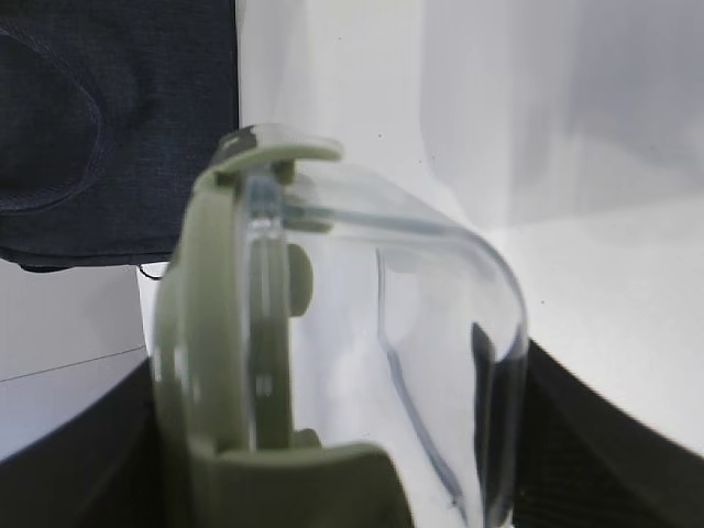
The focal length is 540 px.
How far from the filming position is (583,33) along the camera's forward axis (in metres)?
0.187

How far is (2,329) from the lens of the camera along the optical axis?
43.37 inches

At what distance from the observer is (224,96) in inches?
16.59

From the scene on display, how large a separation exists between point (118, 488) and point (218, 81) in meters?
0.389

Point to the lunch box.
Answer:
(331, 364)

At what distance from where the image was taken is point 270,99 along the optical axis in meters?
0.404

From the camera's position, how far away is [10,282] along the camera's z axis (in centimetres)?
107.9

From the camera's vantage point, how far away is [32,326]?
1.136 metres

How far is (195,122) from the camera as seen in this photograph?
41.4 cm

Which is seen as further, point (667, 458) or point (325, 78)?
point (325, 78)

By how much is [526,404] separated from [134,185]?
14.92 inches

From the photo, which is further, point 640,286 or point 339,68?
point 339,68

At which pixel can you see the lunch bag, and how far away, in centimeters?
(111, 110), 38.8 centimeters

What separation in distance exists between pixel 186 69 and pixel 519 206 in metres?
0.288

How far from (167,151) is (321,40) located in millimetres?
154

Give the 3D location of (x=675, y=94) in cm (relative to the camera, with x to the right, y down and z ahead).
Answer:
(9.7, -4.5, 16.5)

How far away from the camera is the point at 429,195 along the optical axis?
26.6cm

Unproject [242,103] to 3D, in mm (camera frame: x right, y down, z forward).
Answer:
(-92, -115, 445)

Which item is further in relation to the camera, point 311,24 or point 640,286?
point 311,24
